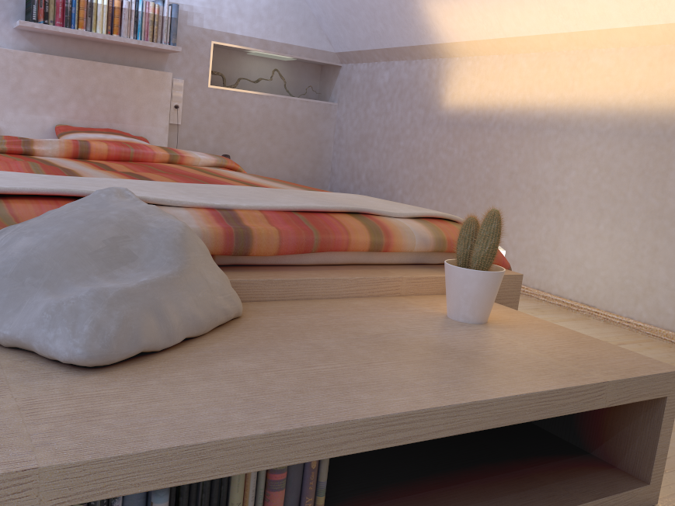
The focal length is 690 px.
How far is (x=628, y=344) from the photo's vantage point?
2815 millimetres

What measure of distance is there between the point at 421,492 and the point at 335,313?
17.5 inches

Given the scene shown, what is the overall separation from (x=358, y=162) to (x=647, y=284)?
235 cm

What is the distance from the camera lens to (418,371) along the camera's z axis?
4.05 ft

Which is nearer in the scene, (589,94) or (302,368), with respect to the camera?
(302,368)

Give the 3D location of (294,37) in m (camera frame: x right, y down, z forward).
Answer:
(-0.31, -1.51, 4.82)

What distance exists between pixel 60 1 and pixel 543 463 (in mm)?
3564

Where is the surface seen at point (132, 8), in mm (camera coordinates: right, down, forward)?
(-1201, -1435, 4011)

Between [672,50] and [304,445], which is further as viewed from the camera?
[672,50]

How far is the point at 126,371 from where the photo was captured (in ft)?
3.52

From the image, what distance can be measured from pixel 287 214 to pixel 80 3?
9.03ft

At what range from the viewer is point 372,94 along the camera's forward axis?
15.6 feet

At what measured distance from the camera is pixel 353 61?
4.92 metres

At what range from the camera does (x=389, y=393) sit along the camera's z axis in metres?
1.11

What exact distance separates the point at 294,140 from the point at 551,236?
7.16 ft

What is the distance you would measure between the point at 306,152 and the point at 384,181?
74cm

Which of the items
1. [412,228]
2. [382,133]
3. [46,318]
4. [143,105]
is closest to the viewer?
[46,318]

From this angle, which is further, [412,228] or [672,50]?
[672,50]

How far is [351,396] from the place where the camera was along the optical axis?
3.54 ft

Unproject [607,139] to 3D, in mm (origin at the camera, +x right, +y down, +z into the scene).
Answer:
(1242, -525, 3196)

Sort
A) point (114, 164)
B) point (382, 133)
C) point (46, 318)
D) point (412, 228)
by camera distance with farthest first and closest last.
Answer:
1. point (382, 133)
2. point (114, 164)
3. point (412, 228)
4. point (46, 318)

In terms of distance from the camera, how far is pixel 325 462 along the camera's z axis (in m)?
1.08

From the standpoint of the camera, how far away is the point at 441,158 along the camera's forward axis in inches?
163
